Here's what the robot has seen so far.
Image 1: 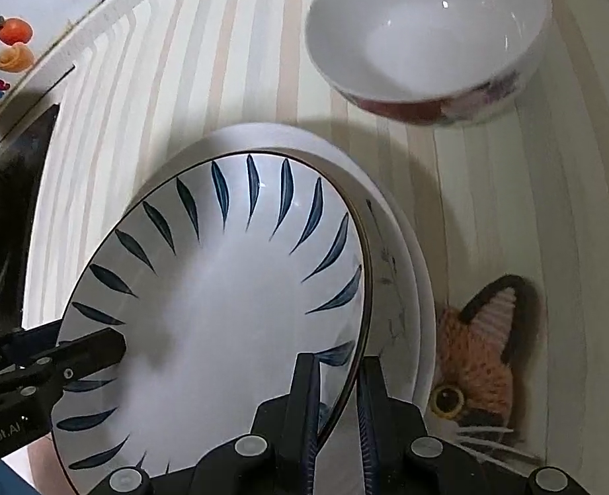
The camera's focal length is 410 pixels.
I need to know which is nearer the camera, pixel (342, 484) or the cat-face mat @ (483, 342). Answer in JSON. {"value": "pixel (342, 484)"}
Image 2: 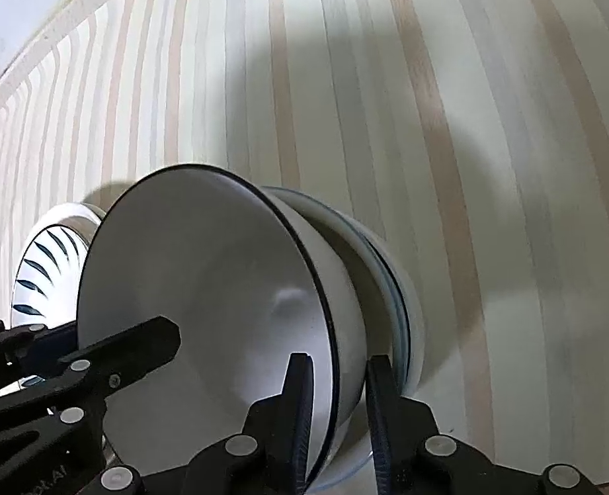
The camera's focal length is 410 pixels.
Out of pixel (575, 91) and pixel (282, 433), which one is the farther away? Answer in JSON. {"value": "pixel (575, 91)"}
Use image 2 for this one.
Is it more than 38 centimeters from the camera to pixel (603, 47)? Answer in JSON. {"value": false}
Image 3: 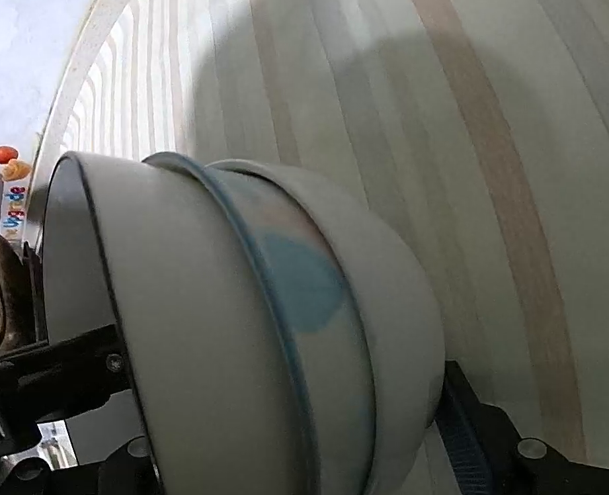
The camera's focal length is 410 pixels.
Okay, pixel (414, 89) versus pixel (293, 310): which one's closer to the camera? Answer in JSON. {"value": "pixel (293, 310)"}
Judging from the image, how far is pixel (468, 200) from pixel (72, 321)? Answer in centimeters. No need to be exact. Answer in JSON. {"value_cm": 15}
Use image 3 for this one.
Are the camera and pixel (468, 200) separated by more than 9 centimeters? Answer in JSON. {"value": true}
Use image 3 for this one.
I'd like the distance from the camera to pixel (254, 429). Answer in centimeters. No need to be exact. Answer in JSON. {"value_cm": 7}
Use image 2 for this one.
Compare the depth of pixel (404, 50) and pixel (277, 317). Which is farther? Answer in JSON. {"value": "pixel (404, 50)"}
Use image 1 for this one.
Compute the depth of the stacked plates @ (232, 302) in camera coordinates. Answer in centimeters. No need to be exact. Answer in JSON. {"value_cm": 18}
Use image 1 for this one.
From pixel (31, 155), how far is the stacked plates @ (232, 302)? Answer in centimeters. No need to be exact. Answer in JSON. {"value_cm": 50}
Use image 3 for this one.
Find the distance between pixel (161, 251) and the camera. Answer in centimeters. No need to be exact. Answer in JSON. {"value_cm": 7}
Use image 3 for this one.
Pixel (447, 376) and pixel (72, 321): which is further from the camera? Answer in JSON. {"value": "pixel (72, 321)"}
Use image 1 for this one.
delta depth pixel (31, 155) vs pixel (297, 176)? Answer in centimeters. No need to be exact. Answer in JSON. {"value_cm": 33}
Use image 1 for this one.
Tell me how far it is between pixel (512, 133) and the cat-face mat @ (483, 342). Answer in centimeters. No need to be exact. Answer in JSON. {"value_cm": 10}
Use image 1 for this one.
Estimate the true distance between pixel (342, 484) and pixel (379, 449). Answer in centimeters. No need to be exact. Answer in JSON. {"value_cm": 8}
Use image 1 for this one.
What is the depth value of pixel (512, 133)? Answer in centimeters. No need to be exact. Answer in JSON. {"value_cm": 18}
